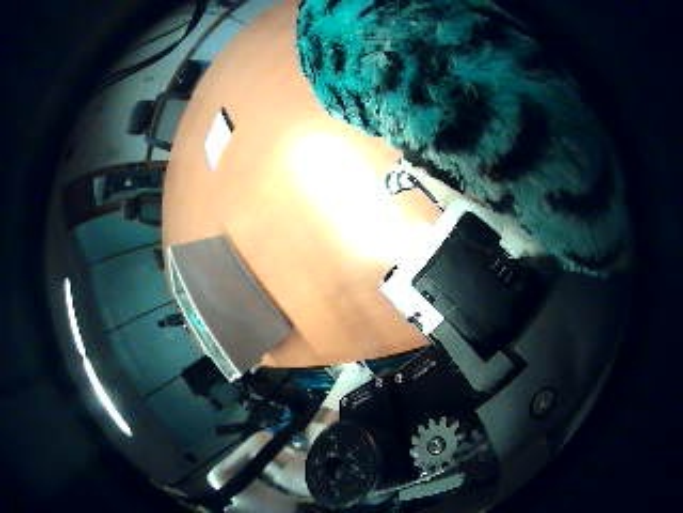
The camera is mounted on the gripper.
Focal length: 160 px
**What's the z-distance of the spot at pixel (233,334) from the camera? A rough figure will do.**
26 cm.

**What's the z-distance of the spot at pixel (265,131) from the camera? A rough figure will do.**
26 cm.

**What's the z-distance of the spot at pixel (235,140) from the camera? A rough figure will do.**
31 cm.

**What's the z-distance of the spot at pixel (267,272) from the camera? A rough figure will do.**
35 cm.

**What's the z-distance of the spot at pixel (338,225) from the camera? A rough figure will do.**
25 cm.

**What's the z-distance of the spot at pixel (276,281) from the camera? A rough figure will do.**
35 cm.

